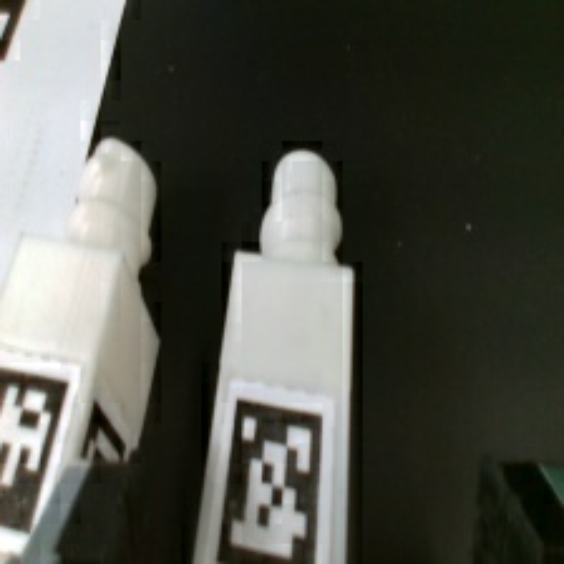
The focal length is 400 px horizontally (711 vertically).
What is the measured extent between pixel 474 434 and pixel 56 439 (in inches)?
4.27

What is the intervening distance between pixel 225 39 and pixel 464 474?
130 millimetres

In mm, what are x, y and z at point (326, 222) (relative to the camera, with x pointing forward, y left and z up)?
(111, -11, 9)

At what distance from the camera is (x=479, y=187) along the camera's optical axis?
14.0cm

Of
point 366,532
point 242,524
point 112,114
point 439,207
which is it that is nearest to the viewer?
point 242,524

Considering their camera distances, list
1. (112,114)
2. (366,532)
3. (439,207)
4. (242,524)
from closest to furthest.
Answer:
(242,524) → (366,532) → (439,207) → (112,114)

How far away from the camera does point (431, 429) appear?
115 millimetres

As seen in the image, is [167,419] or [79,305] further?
[167,419]

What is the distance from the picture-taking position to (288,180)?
11.6 cm

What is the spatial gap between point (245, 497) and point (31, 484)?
0.155 feet

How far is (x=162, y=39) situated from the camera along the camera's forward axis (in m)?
0.17

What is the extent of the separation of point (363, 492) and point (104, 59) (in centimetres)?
14.4

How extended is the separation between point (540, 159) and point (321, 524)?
11.6 centimetres

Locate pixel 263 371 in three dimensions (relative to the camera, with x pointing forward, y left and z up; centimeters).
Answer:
(9.2, 0.5, -1.2)

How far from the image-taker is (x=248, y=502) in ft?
0.27

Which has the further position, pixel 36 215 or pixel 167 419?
pixel 36 215

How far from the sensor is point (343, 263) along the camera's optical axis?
13.4cm

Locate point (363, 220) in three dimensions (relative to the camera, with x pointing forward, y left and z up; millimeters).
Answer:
(138, -27, 11)

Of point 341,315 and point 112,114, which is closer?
point 341,315

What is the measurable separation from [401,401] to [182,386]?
67mm

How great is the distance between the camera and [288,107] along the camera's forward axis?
0.16 metres

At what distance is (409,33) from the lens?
16.5 cm

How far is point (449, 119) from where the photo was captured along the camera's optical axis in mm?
150
